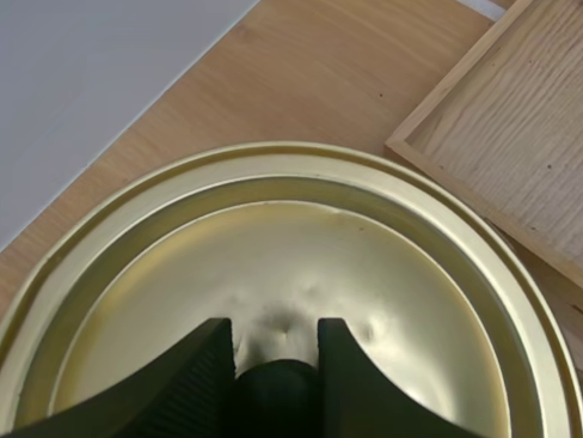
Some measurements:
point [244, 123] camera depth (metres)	0.302
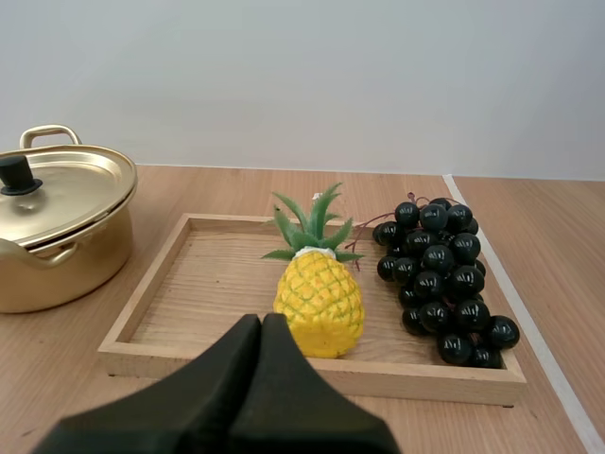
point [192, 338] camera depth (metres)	0.254
